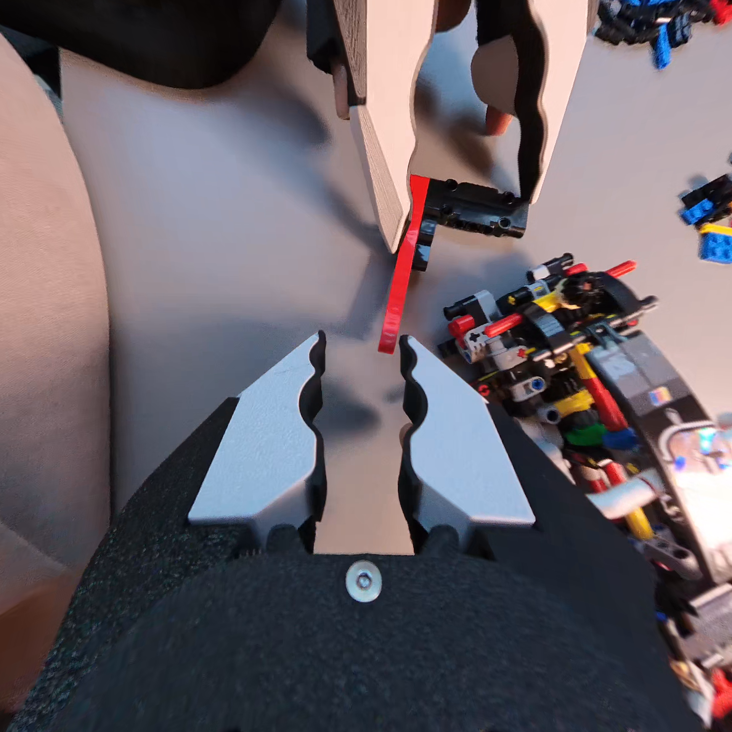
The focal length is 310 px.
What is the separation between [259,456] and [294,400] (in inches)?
0.85

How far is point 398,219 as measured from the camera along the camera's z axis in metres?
0.145

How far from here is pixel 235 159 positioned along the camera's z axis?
17.4 centimetres

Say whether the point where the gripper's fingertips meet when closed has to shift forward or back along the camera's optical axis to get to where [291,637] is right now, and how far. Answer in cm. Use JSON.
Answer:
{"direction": "back", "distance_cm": 10.9}

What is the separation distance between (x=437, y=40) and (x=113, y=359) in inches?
10.30

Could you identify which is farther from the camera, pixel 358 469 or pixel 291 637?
pixel 358 469

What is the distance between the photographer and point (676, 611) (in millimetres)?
116

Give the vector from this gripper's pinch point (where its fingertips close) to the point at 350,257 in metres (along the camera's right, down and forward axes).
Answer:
(-0.009, -0.047, 0.020)

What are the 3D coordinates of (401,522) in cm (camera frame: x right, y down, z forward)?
(1.9, 8.3, 16.3)

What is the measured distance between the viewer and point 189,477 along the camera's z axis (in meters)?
0.070

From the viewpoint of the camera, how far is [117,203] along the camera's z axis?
16.9 centimetres

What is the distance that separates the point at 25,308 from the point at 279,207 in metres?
0.122

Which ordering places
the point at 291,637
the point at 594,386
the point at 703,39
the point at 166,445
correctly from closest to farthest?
1. the point at 291,637
2. the point at 594,386
3. the point at 166,445
4. the point at 703,39

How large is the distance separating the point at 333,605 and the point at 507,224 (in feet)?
0.610

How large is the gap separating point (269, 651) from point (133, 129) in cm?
24.6

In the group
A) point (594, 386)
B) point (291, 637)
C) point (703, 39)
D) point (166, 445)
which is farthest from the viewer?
point (703, 39)

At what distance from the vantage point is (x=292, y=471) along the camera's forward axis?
7.2 centimetres

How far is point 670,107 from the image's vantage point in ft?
0.613

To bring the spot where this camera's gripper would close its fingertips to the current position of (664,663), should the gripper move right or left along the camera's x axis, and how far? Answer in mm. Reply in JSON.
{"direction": "right", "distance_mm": 44}

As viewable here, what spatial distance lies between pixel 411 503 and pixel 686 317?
0.211 meters

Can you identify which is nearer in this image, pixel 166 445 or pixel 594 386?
pixel 594 386

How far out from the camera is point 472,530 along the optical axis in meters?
0.063

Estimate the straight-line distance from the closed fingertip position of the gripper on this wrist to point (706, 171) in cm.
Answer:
23.1

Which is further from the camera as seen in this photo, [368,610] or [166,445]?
[166,445]

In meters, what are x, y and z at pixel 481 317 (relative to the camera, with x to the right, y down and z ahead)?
(0.057, -0.024, 0.153)

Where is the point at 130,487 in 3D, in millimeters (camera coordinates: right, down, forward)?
(-122, 63, 159)

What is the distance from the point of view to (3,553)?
0.344 ft
